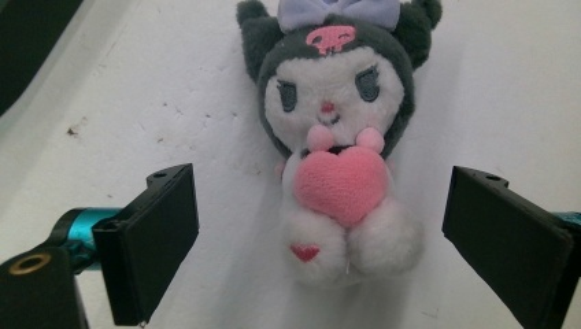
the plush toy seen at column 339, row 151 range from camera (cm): 10.1
